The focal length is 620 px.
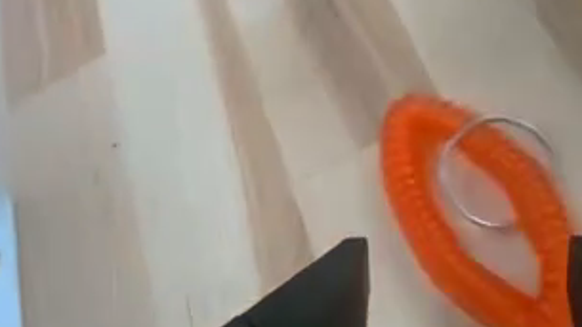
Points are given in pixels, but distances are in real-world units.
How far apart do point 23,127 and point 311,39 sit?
10.3 centimetres

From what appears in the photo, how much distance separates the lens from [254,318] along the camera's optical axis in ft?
0.25

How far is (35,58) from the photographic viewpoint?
0.24 metres

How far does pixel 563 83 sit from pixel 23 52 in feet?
0.61

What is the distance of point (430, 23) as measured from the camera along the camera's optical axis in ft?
0.55

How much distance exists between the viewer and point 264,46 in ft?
0.63

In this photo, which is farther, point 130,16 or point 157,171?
point 130,16

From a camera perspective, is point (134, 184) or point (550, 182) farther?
point (134, 184)

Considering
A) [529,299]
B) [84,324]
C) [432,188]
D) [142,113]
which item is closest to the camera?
[529,299]

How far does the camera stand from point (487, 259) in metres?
0.14

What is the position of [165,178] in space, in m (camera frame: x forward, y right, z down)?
(0.188, -0.035, 0.004)

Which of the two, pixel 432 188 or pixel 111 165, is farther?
pixel 111 165

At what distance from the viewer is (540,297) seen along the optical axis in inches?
4.96

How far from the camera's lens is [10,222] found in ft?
0.68

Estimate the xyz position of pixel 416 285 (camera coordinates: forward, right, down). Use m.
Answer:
(0.142, 0.029, 0.028)

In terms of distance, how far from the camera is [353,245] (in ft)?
0.33

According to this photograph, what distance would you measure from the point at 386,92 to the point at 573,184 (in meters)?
0.06

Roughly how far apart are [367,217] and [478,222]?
0.092ft

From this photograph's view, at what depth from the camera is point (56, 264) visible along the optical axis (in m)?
0.19

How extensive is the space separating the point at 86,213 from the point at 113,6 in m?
0.08

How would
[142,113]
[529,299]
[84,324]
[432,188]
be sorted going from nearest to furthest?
[529,299] → [432,188] → [84,324] → [142,113]

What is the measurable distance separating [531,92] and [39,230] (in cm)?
14.9

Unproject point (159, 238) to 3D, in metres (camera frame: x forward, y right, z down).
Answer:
(0.181, -0.035, 0.020)
